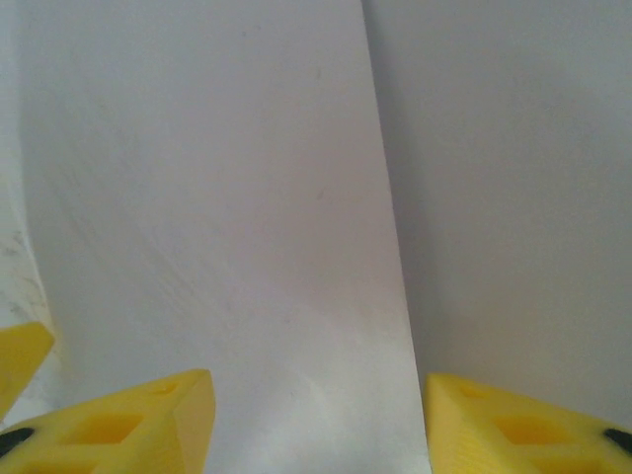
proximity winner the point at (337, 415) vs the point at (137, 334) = point at (337, 415)
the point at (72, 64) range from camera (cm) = 15.0
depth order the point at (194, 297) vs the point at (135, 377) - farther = point at (135, 377)
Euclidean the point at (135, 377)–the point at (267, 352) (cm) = 8.7
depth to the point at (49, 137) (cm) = 17.0
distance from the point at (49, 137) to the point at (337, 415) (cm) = 16.7
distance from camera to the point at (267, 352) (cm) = 13.1
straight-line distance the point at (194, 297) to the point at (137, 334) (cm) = 4.7
